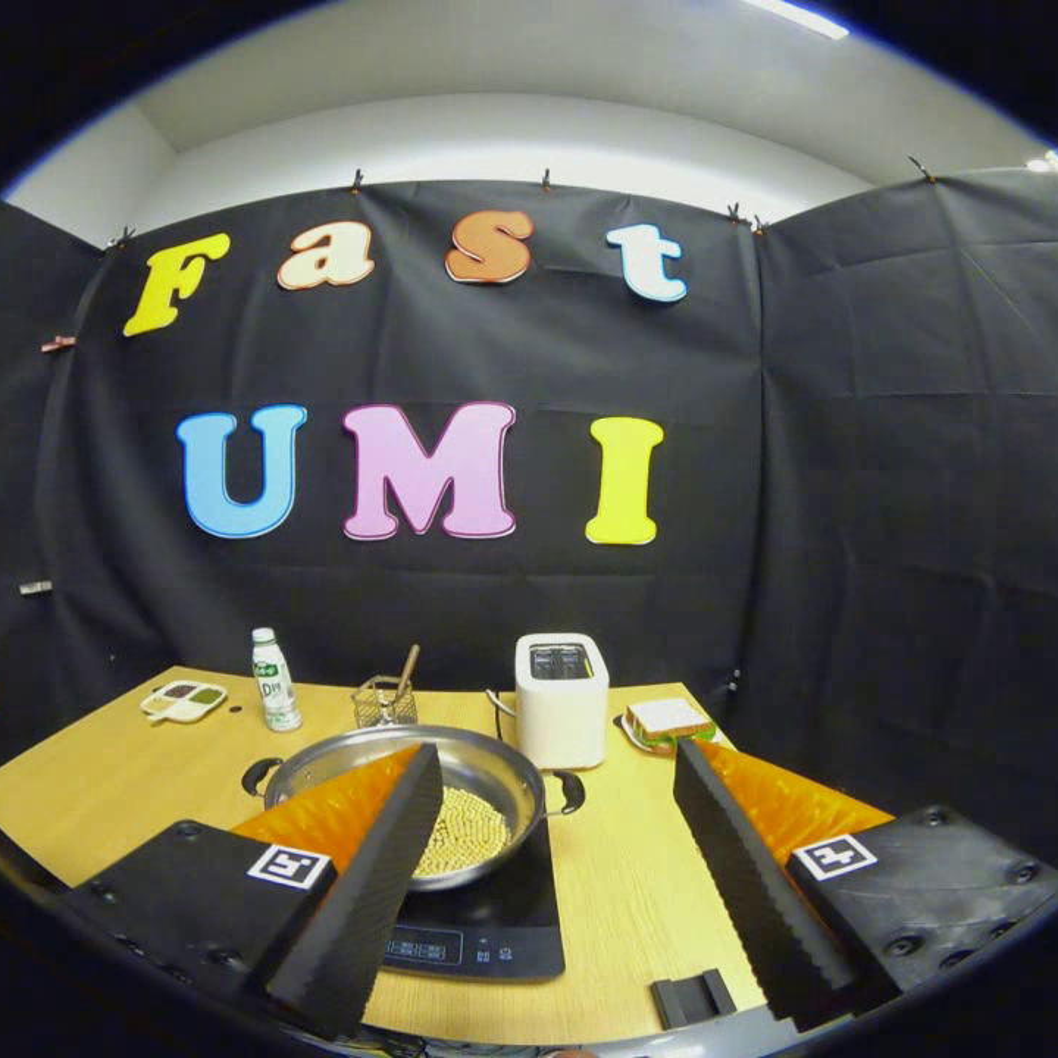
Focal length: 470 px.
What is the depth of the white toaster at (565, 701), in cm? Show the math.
Real span ~ 12.1 cm
Edges: (517, 701), (607, 701)
Span in pixels = 607 - 517 = 90 px
Distance from the camera = focal length * real span / span in pixels = 470 * 12.1 / 90 = 63.2 cm
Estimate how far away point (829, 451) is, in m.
0.921
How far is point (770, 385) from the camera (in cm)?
105.7
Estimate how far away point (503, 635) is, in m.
1.039
